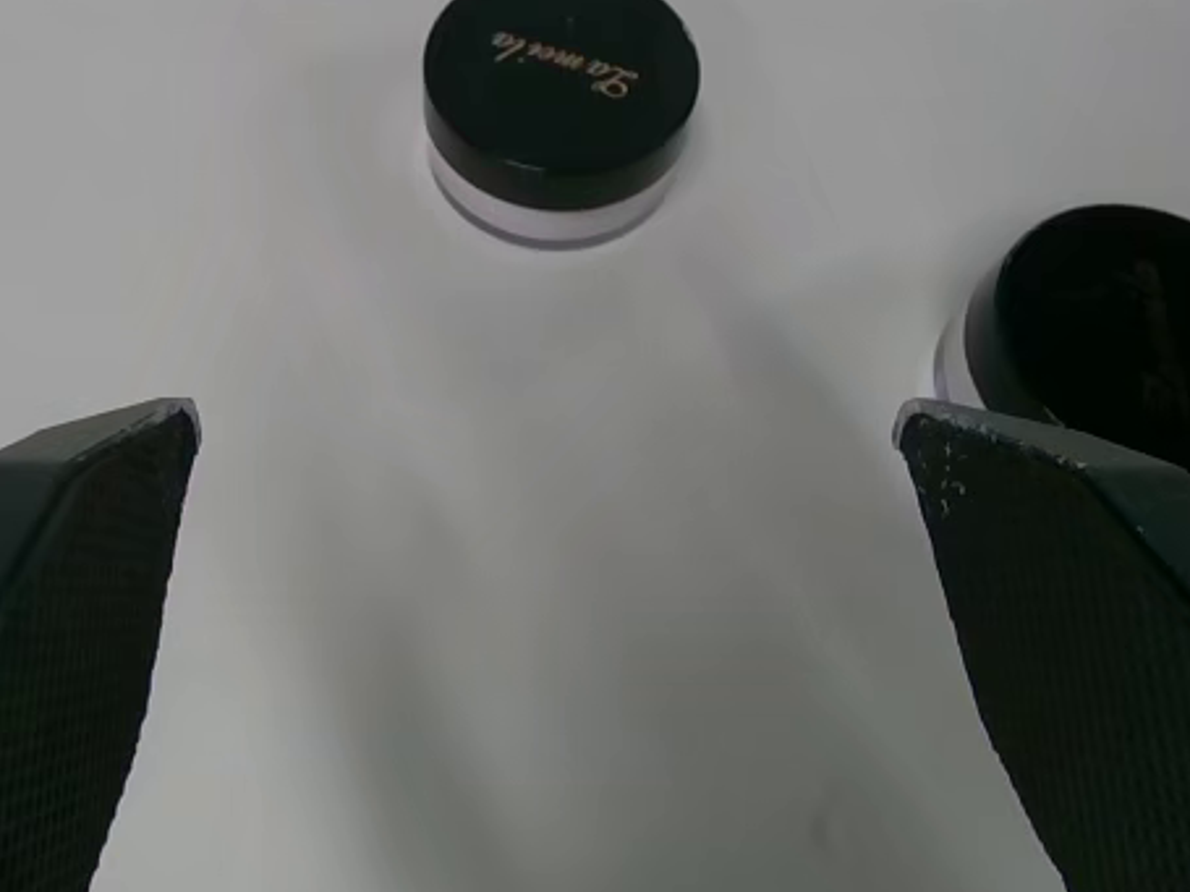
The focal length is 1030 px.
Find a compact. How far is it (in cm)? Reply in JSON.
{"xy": [563, 69], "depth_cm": 19.6}
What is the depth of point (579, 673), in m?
0.167
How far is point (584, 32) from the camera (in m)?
0.200
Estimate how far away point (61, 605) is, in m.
0.069
